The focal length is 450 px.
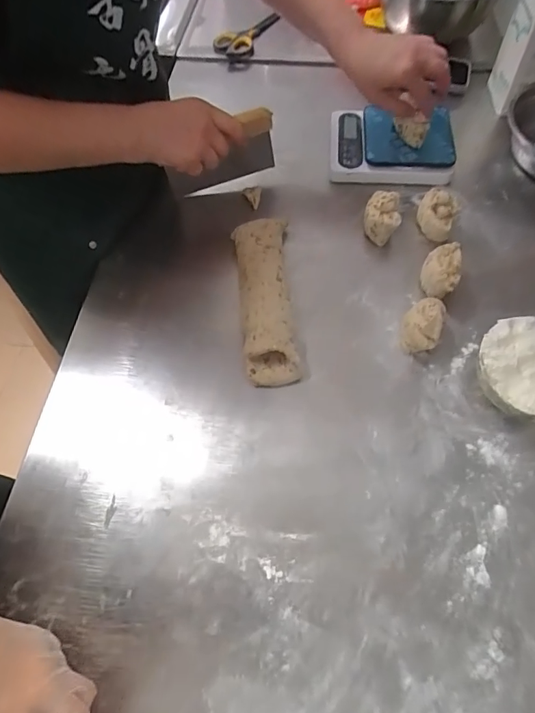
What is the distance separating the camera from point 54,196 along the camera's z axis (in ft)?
1.951

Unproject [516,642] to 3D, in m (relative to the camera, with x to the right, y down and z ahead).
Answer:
(0.213, 0.244, 0.383)

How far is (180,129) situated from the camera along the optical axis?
20.28 inches

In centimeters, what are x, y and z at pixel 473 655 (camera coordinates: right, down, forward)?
(17.5, 25.3, 38.0)

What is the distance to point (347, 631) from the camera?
1.282 feet

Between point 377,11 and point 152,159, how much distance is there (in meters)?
0.615

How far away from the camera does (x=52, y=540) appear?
43.6cm

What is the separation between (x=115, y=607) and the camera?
1.331 feet

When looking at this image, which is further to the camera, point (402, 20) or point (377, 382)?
point (402, 20)

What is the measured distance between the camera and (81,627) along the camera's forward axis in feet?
1.309

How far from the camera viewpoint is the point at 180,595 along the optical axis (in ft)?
1.333

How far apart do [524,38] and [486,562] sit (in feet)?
2.240

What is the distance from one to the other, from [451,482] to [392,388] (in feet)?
0.371

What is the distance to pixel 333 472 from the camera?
453mm

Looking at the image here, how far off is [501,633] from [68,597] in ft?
1.263

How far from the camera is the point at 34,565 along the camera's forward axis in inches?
16.75

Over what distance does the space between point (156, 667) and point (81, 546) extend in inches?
5.03

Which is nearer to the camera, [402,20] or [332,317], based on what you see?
[332,317]

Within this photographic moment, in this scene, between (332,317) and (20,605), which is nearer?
(20,605)

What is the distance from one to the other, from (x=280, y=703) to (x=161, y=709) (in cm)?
9.8

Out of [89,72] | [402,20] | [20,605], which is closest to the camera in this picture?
[20,605]

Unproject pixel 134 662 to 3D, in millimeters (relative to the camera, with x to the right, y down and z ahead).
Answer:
(-115, 264, 387)

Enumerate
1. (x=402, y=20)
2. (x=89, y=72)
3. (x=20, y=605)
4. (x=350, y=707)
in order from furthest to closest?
(x=402, y=20) → (x=89, y=72) → (x=20, y=605) → (x=350, y=707)
